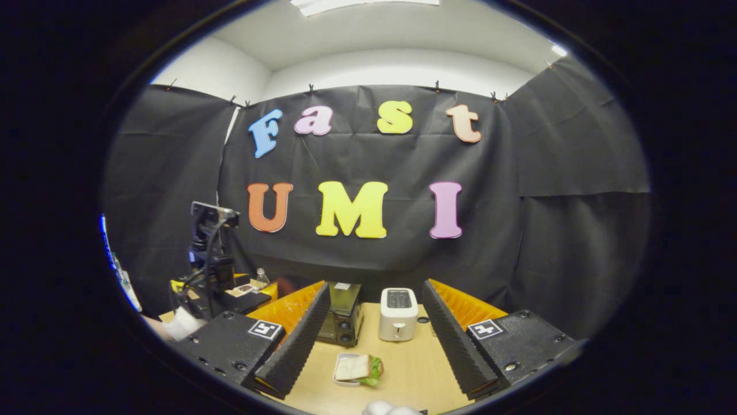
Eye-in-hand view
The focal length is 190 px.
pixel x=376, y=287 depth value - 32.7 in
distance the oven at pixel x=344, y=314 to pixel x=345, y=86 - 50.5 in
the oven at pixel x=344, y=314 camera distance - 16.7 in
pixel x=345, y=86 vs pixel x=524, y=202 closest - pixel x=524, y=202
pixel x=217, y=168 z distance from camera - 32.0 in
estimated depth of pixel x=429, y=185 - 33.0 in
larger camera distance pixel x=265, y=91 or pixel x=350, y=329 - pixel x=265, y=91
